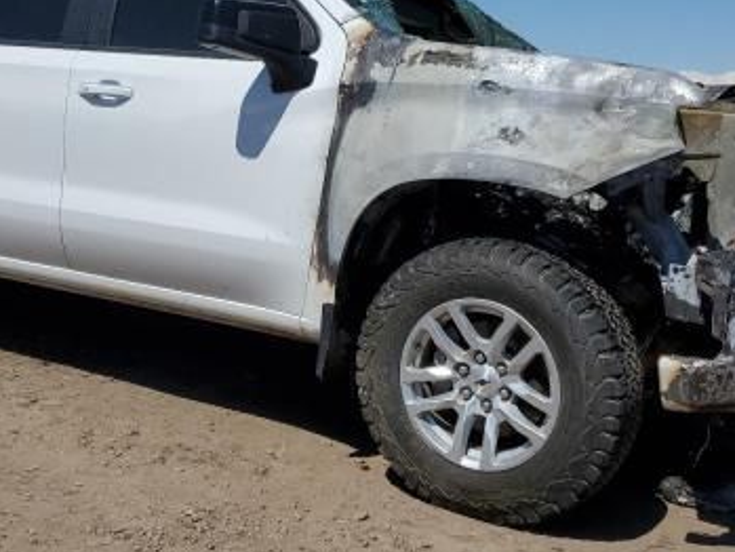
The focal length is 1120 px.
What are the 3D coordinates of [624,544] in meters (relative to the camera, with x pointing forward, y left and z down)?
(3.71, -0.81, 0.85)

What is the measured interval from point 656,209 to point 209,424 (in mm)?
1960

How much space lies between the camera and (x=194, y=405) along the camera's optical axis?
4705 mm

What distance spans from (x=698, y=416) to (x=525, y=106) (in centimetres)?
190

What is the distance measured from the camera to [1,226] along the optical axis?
4645 mm

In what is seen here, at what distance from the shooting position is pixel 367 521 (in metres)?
3.66

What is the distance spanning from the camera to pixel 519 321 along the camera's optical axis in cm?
357

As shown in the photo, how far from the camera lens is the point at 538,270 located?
3542mm

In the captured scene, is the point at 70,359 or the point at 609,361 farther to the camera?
the point at 70,359

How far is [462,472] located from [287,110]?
1.37 metres

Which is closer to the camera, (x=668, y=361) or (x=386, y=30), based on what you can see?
(x=668, y=361)

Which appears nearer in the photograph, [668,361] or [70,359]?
[668,361]

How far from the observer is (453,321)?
12.1 ft

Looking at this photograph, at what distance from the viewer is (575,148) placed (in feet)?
11.4

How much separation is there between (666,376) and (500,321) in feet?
1.82

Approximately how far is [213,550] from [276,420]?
1334 mm

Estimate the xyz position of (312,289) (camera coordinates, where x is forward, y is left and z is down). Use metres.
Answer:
(3.93, 0.19, 0.05)

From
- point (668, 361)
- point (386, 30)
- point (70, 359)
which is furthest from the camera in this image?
point (70, 359)

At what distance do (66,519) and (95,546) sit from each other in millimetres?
217

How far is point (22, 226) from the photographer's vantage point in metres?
4.57

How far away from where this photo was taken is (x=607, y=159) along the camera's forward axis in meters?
3.42

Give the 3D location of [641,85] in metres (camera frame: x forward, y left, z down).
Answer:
(3.45, -0.83, -0.58)

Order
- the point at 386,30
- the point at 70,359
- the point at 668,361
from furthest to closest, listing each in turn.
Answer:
the point at 70,359 → the point at 386,30 → the point at 668,361
